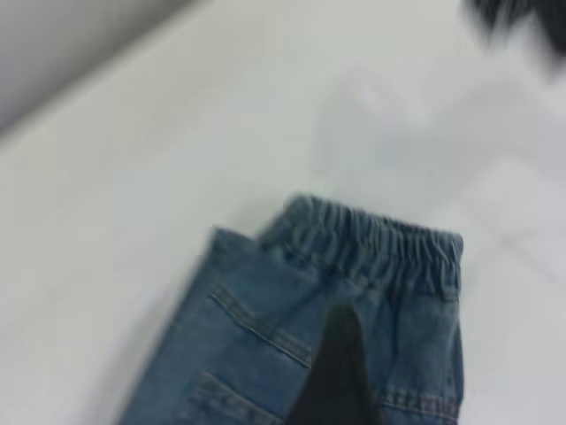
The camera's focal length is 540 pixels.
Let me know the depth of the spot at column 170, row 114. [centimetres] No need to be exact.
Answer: about 44 centimetres
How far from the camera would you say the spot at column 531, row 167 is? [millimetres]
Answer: about 459 millimetres
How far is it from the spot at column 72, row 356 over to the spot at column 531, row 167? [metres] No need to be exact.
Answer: about 0.38 metres
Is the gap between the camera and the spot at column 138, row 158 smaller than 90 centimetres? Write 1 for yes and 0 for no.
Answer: 1
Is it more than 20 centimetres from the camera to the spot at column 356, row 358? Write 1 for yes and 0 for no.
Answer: 0
